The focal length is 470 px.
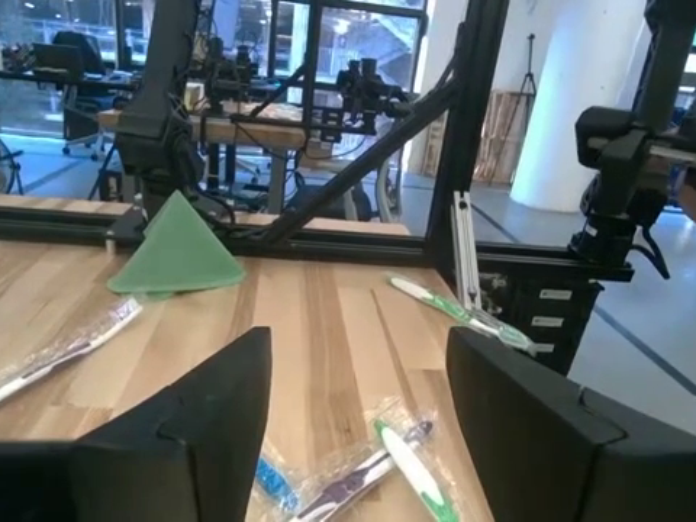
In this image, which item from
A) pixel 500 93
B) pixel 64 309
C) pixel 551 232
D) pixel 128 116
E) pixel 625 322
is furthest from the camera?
pixel 500 93

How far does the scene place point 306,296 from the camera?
513 millimetres

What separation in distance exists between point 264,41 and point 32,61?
1.995 meters

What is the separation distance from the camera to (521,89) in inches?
170.34

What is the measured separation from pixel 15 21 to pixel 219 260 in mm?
4137

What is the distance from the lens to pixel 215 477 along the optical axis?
0.063 metres

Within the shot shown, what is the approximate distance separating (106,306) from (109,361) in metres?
0.096

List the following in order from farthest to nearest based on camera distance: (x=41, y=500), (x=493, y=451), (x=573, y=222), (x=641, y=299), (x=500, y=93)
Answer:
(x=500, y=93) → (x=573, y=222) → (x=641, y=299) → (x=493, y=451) → (x=41, y=500)

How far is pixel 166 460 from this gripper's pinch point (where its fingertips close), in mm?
66

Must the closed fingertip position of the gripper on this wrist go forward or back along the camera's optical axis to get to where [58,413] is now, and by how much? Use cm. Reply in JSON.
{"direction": "forward", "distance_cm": 19.5}

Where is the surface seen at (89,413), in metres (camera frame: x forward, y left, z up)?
(0.310, 0.177, -0.105)

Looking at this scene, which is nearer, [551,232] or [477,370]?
[477,370]

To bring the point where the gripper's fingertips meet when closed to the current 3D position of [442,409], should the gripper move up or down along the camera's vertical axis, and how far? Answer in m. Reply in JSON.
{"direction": "down", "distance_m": 0.095}

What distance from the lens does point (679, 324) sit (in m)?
2.615

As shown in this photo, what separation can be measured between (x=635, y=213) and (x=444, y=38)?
3.940 metres

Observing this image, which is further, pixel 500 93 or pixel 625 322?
pixel 500 93

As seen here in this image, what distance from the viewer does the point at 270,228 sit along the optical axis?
598 mm

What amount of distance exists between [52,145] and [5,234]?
12.148 feet

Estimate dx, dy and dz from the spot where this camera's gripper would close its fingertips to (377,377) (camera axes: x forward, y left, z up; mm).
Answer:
(282, -20, -77)

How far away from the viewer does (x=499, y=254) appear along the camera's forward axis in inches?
25.87

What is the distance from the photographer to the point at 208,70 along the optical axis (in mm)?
1955

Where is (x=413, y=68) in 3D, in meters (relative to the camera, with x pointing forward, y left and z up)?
(4.171, -0.575, 1.692)

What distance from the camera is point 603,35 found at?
3.564 metres

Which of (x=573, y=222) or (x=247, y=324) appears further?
(x=573, y=222)

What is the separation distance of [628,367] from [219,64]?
223.4 cm

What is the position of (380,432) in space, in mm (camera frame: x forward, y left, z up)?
(312, -21, -114)

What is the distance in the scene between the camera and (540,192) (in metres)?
3.960
